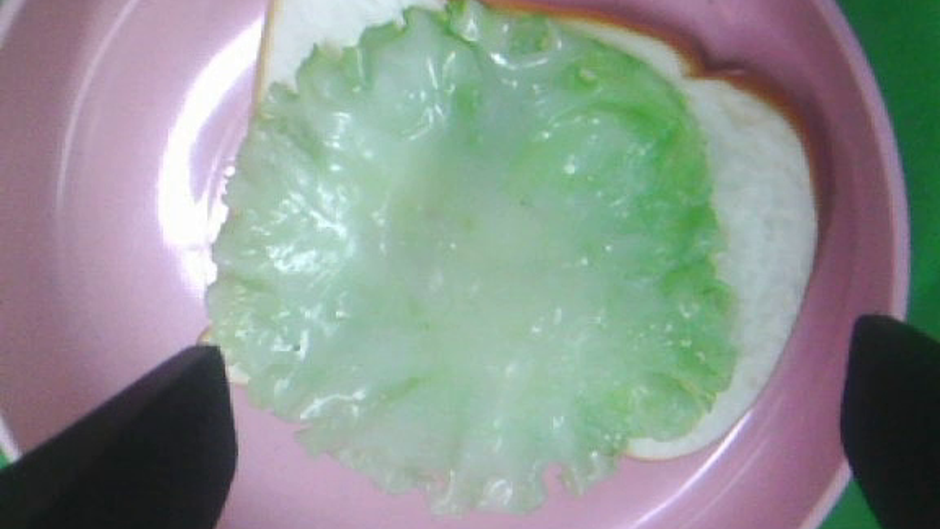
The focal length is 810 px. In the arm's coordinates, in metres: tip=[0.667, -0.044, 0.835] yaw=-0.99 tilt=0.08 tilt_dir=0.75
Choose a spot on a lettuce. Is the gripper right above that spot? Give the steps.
Lettuce: pixel (474, 271)
Where the gripper would land: (520, 246)
Offset right in the picture: about -0.010 m
Offset up in the picture: about -0.006 m
Picture right, in the arm's axes = (cos(yaw), sin(yaw)) = (cos(-0.99), sin(-0.99)) = (0.549, -0.836)
Picture up, in the arm's axes = (-sin(yaw), cos(yaw)) = (0.836, 0.549)
Move = offset right * picture right + offset up * picture up = -0.010 * (0.549, -0.836) + (-0.006) * (0.836, 0.549) = (-0.011, 0.005) m
Goal = tip + move = (0.667, -0.044) + (-0.011, 0.005) = (0.656, -0.039) m
Distance to move = sqrt((-0.011)^2 + 0.005^2) = 0.012 m
Lined up (within 0.02 m)? 0.012 < 0.02, so yes
